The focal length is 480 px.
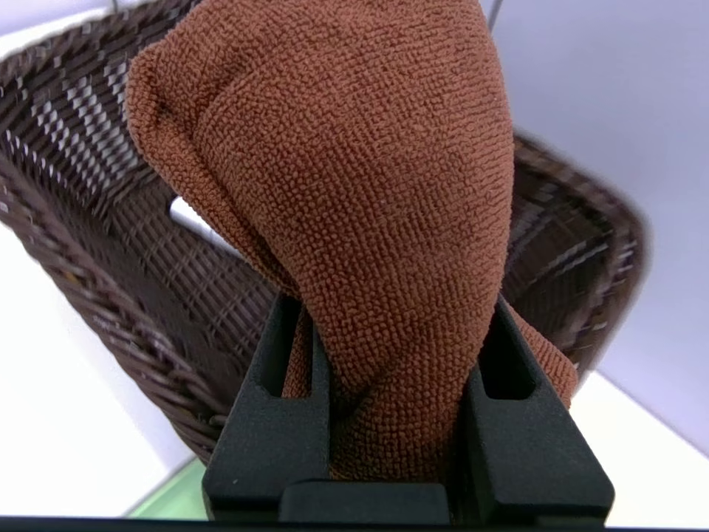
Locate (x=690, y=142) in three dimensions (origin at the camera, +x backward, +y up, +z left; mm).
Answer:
(-194, 49, -133)

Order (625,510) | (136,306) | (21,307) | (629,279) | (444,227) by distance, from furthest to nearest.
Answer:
(21,307), (625,510), (629,279), (136,306), (444,227)

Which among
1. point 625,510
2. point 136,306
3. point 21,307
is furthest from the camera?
point 21,307

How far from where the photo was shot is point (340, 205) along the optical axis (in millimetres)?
73

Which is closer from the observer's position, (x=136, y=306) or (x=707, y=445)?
(x=136, y=306)

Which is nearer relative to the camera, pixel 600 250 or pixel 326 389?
pixel 326 389

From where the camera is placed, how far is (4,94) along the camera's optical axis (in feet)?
0.76

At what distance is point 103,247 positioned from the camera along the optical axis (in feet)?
0.77

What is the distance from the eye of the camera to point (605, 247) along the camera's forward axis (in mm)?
206

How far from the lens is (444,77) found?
0.07 metres

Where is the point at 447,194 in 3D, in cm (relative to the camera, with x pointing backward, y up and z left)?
(-7.5, 1.1, -1.4)

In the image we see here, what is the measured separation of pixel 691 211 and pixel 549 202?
5.6cm

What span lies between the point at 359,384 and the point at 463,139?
1.70 inches

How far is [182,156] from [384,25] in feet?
0.13

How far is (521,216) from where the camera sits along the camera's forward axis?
0.816 feet

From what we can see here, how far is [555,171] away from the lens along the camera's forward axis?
226 mm

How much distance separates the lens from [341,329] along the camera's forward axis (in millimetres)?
78

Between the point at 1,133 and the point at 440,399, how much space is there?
257 mm

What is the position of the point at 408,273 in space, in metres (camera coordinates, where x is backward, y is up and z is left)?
(-0.075, -0.001, -0.008)

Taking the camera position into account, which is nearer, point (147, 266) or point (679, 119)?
point (679, 119)

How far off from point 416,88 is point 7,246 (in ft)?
1.04

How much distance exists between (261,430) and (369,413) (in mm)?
19

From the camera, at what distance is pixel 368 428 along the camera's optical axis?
0.08 metres
